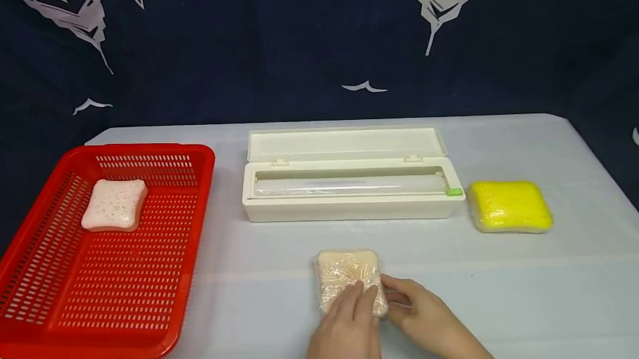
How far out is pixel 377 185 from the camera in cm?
58.1

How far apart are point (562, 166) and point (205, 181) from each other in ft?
2.08

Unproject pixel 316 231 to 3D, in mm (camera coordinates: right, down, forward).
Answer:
(-6, 99, 603)

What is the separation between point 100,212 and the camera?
1.794 feet

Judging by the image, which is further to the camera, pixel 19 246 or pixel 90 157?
pixel 90 157

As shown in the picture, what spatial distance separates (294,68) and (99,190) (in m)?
0.42

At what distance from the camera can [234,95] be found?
655 mm

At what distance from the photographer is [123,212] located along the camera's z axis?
553 mm

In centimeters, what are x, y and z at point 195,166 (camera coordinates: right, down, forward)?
(-21.1, -2.5, 57.1)

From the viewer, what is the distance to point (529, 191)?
0.59 m

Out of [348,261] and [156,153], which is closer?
[348,261]

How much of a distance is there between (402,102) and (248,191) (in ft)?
1.25

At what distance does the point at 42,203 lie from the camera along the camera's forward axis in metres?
0.49

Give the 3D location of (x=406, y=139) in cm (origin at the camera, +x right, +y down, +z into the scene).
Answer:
(14.9, -7.8, 62.3)

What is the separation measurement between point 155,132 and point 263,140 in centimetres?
33.8

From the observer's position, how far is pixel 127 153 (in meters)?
0.57

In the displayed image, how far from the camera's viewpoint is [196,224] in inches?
18.99

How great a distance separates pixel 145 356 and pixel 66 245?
27.1 cm

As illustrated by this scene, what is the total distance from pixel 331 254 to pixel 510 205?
0.29 metres

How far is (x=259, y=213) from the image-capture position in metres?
0.58
